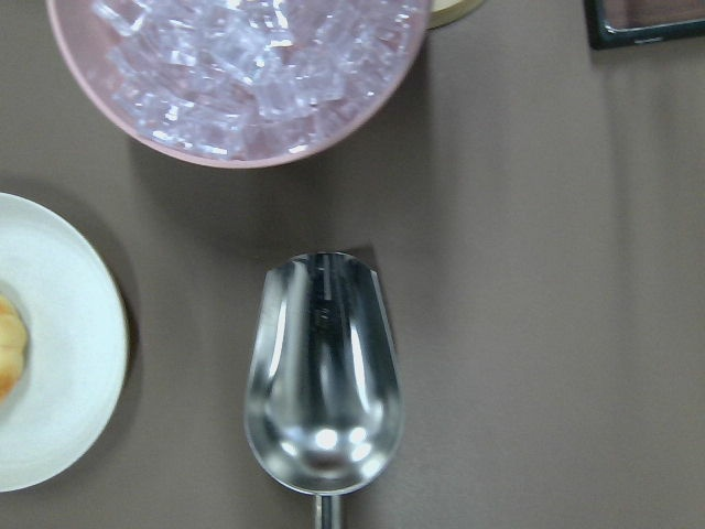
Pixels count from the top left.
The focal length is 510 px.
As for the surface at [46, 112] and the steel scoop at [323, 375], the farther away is the surface at [46, 112].
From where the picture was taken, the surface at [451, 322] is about 331mm away.
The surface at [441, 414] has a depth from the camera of 331mm.
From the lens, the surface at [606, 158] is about 325mm away.
